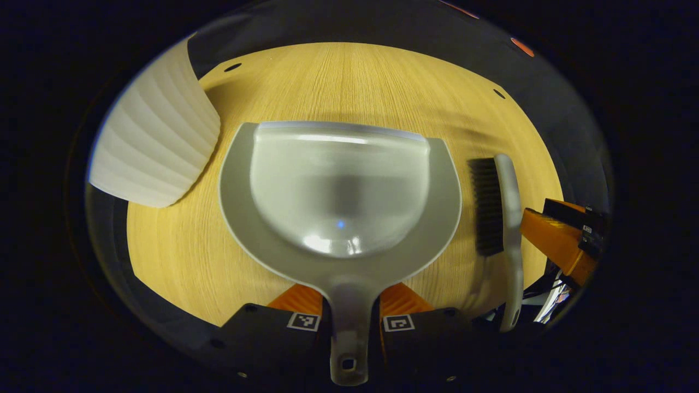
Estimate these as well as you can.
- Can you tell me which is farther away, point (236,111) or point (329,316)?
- Point (236,111).
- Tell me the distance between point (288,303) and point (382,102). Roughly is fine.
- ~0.26m.
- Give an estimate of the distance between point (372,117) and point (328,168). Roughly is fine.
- ~0.11m.
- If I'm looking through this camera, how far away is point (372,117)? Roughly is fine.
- ~0.19m.
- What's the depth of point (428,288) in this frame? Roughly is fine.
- ~0.14m.
